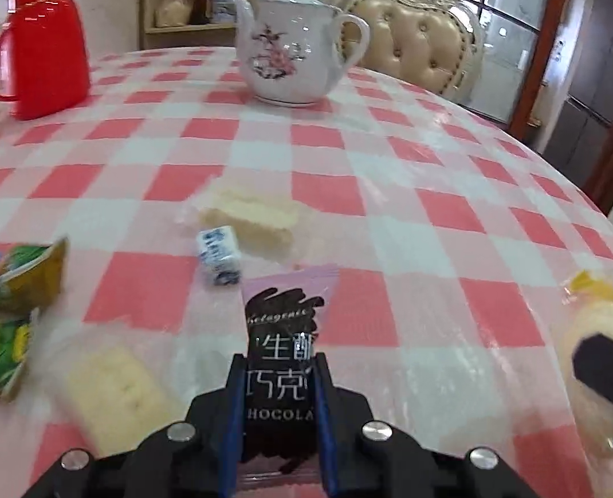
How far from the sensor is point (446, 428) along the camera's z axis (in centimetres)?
14.1

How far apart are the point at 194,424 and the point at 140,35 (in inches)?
48.44

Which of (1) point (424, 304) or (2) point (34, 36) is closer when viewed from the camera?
(1) point (424, 304)

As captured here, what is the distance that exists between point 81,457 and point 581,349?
0.516ft

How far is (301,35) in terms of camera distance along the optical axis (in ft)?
1.190

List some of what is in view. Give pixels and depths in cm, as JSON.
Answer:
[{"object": "pink-and-black chocolate packet", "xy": [286, 326], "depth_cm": 12.3}, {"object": "lidded red jug", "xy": [45, 42], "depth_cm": 31.1}, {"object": "lidded flowered teapot", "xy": [294, 54], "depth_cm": 36.9}]

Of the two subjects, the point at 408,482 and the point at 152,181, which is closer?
the point at 408,482

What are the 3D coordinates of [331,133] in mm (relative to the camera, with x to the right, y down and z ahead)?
(29, -129, 378)

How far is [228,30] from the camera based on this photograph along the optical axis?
1.060 meters

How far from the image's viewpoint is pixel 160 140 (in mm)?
317

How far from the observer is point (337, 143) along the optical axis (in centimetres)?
35.8

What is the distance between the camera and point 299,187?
10.91 inches

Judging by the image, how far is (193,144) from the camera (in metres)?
0.316

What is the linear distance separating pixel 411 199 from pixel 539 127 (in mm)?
3179

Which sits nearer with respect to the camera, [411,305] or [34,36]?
[411,305]

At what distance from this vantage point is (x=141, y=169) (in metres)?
0.272

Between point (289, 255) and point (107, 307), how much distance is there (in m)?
0.110

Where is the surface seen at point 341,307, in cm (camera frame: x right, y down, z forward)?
(1.9, 3.1, 18.9)
